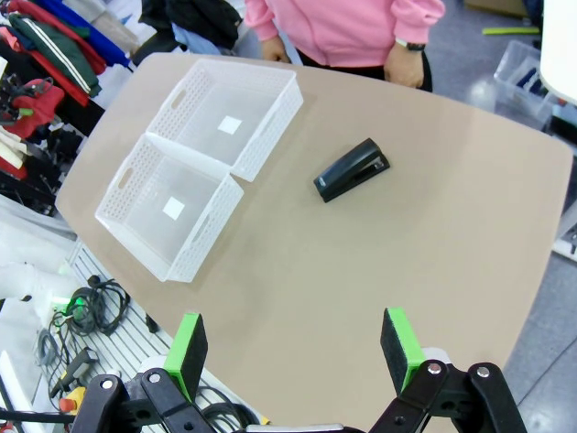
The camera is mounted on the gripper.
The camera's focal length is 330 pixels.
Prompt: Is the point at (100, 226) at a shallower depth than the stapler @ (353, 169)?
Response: no

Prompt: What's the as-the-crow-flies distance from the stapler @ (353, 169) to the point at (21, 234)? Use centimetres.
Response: approximately 202.7 centimetres

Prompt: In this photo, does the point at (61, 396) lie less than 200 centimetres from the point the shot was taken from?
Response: yes

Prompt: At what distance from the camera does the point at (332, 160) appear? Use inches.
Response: approximately 21.7 inches

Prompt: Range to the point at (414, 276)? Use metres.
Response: approximately 0.435 metres

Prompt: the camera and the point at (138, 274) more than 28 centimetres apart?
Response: yes

